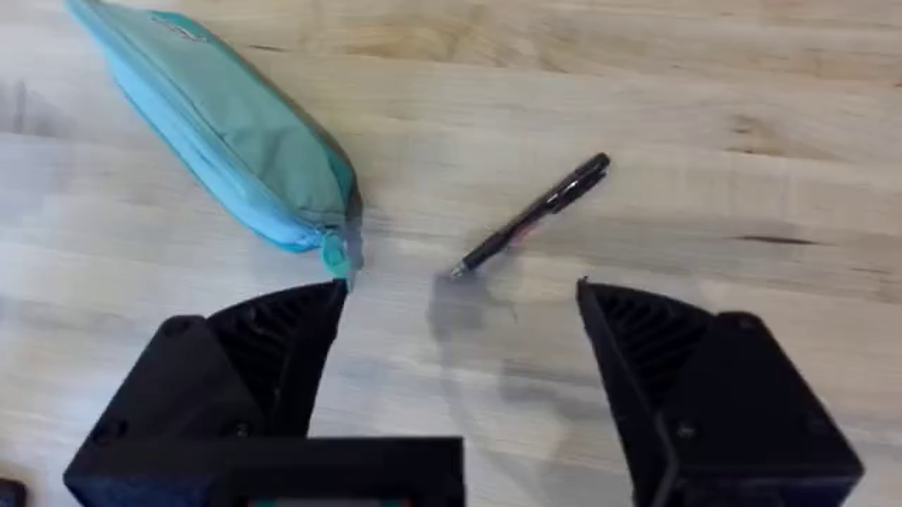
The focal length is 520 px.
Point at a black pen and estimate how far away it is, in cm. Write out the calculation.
Location: (536, 213)
Opposite edges: (452, 277), (609, 159)
Size in pixels = √((609 − 452)² + (277 − 159)²) = 196 px
Actual size ≈ 14.1 cm
Distance from the camera = focal length × actual size ÷ size in pixels = 520 × 14.1 ÷ 196 = 37.4 cm
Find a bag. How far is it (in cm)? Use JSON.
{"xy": [226, 127], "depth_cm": 31.8}
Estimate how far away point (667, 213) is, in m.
0.368
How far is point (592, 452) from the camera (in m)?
0.371
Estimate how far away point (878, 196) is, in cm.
35.0
